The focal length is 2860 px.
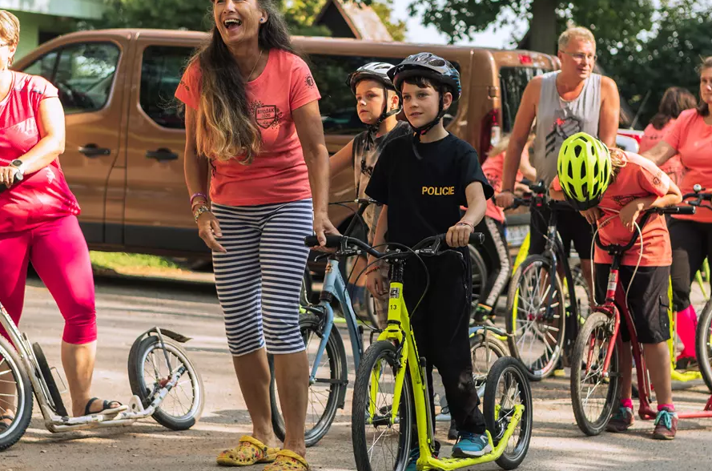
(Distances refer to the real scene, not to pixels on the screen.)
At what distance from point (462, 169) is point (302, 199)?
82 cm

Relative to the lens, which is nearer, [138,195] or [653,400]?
[653,400]

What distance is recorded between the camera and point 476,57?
77.2 feet

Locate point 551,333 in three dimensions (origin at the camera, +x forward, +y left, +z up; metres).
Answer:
(17.83, -1.22, -0.61)

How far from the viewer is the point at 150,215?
24961 millimetres

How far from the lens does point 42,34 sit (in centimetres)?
5434

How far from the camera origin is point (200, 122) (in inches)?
478

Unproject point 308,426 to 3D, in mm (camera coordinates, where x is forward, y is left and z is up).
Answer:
(13707, 226, -915)

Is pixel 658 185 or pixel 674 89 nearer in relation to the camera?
pixel 658 185

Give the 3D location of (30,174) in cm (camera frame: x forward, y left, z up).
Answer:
(1278, 146, 27)

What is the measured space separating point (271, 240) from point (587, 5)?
2350 inches

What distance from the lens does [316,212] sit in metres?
11.7

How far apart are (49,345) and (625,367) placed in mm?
5159

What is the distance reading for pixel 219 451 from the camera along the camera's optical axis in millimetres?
13210

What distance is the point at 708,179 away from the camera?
57.2 ft

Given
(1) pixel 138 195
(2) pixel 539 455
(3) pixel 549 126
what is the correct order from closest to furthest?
(2) pixel 539 455
(3) pixel 549 126
(1) pixel 138 195

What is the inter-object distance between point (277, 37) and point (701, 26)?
6677 centimetres

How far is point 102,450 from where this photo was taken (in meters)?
13.1

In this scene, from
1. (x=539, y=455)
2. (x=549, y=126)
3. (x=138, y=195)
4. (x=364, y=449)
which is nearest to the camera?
(x=364, y=449)

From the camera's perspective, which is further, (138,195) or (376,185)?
(138,195)

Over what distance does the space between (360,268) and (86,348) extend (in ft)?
8.27

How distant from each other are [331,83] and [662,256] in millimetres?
9740

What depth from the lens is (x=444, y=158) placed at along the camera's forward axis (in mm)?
11753
